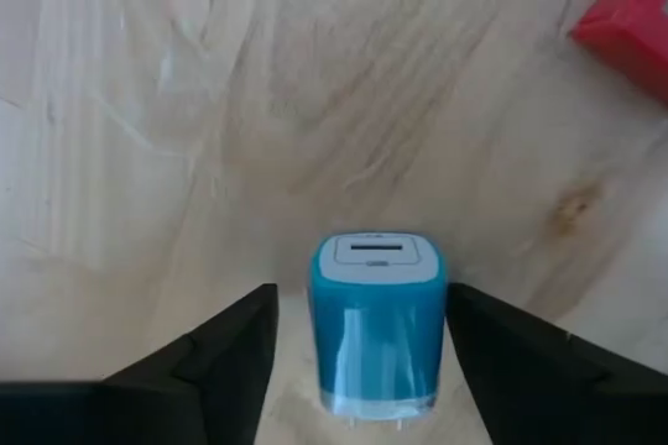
How far must the fingertips go to be at the blue charger block at 380,324 in m?
=> 0.028 m
